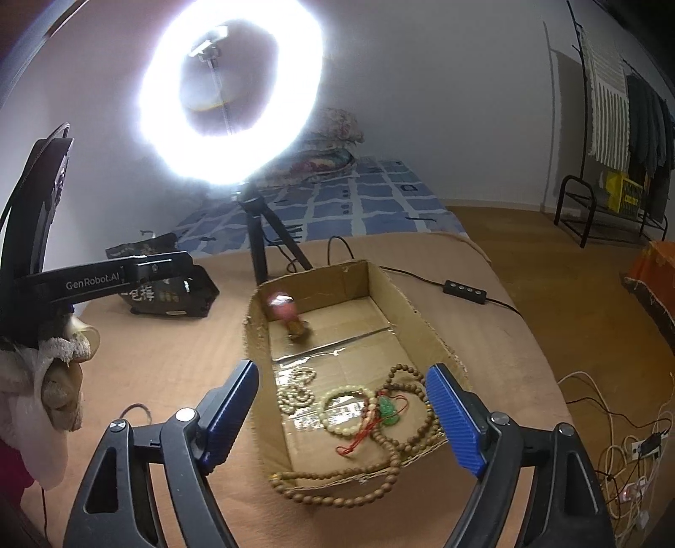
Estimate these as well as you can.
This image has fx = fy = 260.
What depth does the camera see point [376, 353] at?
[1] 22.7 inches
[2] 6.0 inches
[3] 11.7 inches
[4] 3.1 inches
3
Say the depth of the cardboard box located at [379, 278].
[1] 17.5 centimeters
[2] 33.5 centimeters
2
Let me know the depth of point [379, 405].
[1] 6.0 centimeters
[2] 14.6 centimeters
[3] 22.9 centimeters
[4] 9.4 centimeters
3
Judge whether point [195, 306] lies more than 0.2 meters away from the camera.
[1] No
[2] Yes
2
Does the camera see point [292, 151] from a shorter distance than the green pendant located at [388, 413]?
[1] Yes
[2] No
2
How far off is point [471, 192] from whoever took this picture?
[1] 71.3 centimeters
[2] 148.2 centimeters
2
